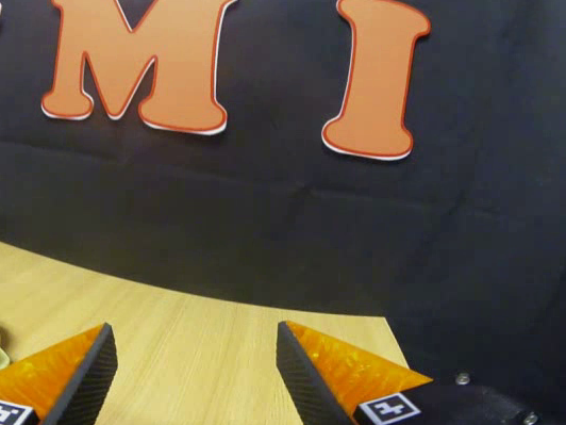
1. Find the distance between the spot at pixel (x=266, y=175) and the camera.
About 587mm
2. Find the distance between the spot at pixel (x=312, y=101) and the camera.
About 538mm
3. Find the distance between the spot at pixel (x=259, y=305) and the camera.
About 708mm
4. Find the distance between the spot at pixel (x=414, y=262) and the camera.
About 645mm
